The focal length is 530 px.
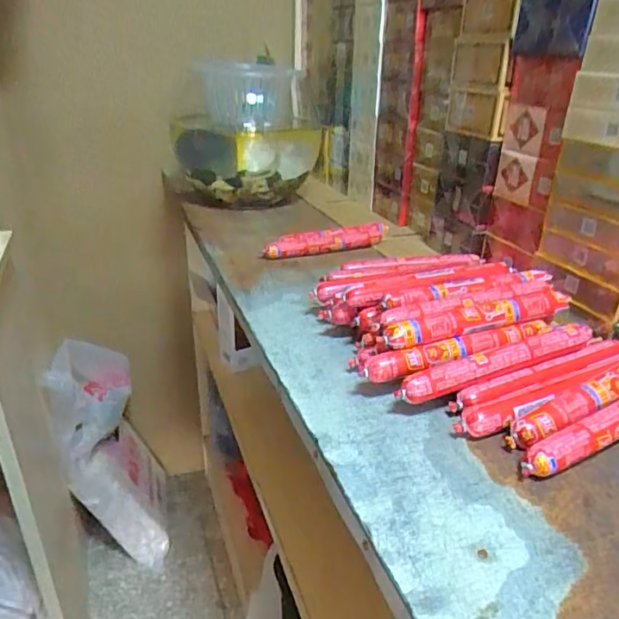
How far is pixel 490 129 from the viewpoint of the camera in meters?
0.573

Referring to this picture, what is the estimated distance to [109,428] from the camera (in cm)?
106.6

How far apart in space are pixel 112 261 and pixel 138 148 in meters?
0.262

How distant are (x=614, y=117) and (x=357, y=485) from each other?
0.357m

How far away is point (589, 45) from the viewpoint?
43.7 centimetres

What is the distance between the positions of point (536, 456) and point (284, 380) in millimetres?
180

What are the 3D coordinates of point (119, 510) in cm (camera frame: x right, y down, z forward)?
(-38.9, 41.2, 108.0)

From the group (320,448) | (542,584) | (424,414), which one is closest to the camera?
(542,584)

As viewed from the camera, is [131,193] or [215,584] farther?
[215,584]

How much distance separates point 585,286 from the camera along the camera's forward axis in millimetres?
472

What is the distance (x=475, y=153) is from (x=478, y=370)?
0.335 meters

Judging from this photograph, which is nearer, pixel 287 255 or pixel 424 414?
pixel 424 414

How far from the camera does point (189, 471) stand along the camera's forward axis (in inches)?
53.97

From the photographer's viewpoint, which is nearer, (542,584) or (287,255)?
(542,584)

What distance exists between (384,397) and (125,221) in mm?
771

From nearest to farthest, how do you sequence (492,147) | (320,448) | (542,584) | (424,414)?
(542,584), (320,448), (424,414), (492,147)

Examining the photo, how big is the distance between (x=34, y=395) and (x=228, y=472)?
1.509 ft

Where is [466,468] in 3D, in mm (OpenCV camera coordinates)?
(94, 95, 316)

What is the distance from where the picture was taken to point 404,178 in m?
0.774

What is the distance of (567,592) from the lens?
243 millimetres

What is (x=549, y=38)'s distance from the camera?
0.478 m

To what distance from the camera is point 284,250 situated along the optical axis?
0.634 m

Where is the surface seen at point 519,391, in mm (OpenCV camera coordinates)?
(144, 57, 362)
